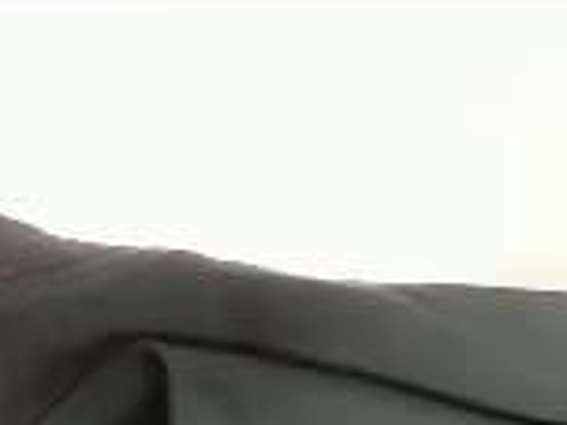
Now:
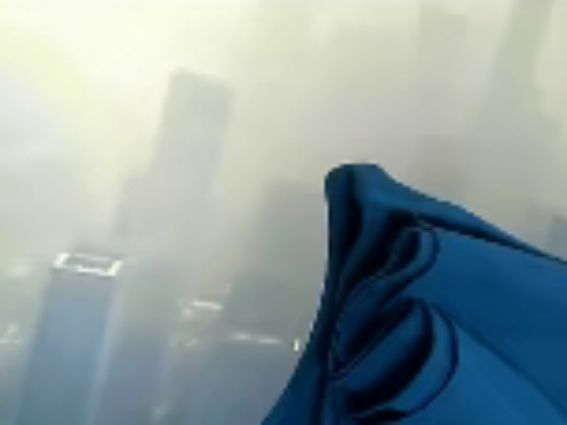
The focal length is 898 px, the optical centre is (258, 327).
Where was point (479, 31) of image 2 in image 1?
out of view
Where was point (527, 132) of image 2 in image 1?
out of view
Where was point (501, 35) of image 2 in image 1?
out of view
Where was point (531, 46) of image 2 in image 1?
out of view
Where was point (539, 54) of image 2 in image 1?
out of view
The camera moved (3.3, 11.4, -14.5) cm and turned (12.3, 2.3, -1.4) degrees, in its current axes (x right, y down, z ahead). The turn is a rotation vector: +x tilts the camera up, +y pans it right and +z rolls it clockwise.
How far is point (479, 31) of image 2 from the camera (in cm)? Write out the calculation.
Match in image 1: out of view, so can't triangulate
Estimated depth: about 44.7 cm
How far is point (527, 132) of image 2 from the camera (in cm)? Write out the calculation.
Match in image 1: out of view, so can't triangulate
Estimated depth: about 47.2 cm
